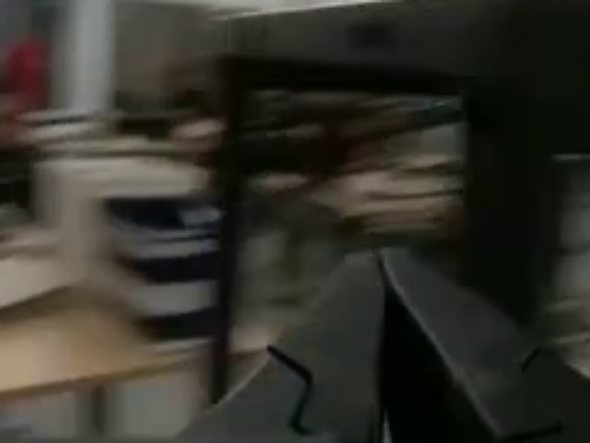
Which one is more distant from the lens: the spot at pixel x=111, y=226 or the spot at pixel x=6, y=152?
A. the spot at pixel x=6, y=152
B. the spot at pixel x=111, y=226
A. the spot at pixel x=6, y=152
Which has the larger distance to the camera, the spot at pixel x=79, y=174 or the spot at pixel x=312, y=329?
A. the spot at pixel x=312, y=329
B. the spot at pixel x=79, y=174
B. the spot at pixel x=79, y=174
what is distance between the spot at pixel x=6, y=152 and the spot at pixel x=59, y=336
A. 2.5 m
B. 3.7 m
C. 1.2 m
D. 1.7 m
D. 1.7 m
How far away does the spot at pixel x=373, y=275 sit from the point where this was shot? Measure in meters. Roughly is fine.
0.1 m
